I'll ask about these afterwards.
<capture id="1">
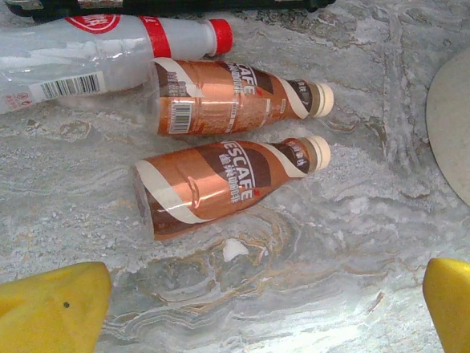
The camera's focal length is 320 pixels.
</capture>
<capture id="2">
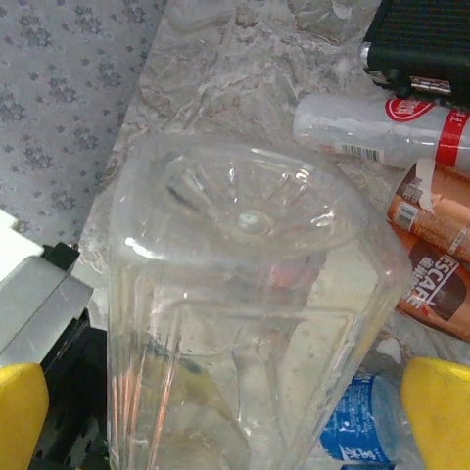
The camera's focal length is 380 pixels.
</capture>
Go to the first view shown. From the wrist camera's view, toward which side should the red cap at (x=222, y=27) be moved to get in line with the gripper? right
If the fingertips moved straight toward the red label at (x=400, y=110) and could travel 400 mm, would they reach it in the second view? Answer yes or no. yes
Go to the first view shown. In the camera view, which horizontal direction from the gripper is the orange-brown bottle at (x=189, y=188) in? left
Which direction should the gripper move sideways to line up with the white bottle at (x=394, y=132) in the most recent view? right
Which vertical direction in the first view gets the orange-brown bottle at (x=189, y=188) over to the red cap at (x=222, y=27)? up
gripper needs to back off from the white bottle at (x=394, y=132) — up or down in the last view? down
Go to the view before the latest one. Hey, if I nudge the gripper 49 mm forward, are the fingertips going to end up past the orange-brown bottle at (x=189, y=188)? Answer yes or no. no
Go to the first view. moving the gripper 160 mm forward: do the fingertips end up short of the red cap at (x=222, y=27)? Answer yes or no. yes
